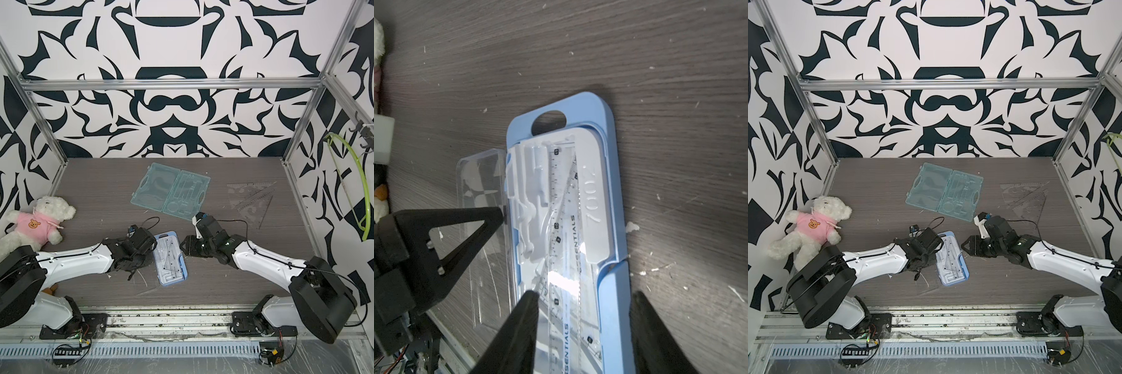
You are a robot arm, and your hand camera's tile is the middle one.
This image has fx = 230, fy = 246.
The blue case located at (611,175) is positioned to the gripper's right.
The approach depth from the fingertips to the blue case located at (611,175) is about 0.07 m.
